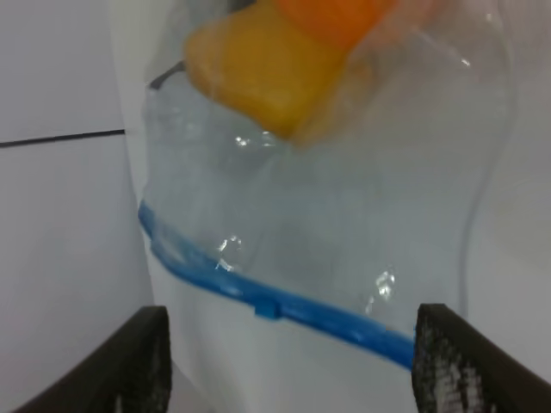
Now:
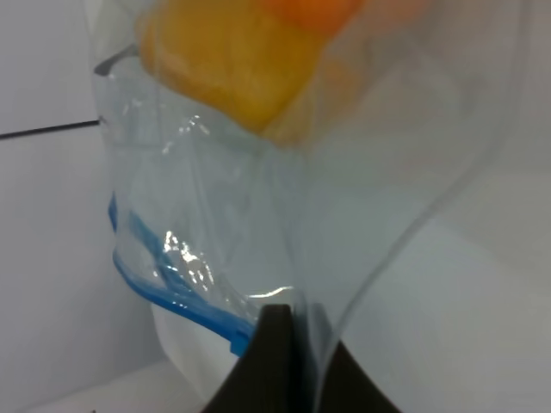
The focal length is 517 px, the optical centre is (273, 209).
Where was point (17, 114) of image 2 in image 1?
[41, 122]
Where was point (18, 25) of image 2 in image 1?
[46, 40]
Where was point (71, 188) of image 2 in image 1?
[86, 193]
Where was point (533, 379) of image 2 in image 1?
[494, 326]
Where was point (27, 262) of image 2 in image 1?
[42, 263]
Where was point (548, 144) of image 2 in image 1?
[503, 135]
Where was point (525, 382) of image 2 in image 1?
[488, 330]
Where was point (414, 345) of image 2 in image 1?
[401, 310]
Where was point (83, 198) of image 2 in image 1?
[98, 203]
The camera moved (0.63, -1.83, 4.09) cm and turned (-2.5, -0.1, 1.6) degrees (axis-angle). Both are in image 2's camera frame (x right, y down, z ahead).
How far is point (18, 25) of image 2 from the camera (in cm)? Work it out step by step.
Match in image 1: (46, 40)
Lens distortion: small
Without the rotation = (46, 40) rotated by (2.5, 0.1, -1.6) degrees = (39, 21)
Parallax in x = 39 − 18 = 21 px
Pixels from centre = 39 − 273 = -234 px
Depth = (focal length × move right − pixels from centre × move ahead) ÷ parallax = (517 × 0.63 − (-234) × 4.09) ÷ 21 = (325.71 − (-957.06)) ÷ 21 = 1282.77 ÷ 21 = 61.1 cm
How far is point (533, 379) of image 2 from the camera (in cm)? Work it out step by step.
Match in image 1: (494, 326)
Lens distortion: small
Without the rotation = (494, 326) rotated by (2.5, 0.1, -1.6) degrees = (496, 296)
Parallax in y = 296 − 379 = -83 px
Pixels from centre = 296 − 209 = 87 px
Depth = (focal length × move down − pixels from centre × move ahead) ÷ parallax = (517 × (-1.83) − 87 × 4.09) ÷ (-83) = (-946.11 − 355.83) ÷ (-83) = -1301.94 ÷ (-83) = 15.7 cm
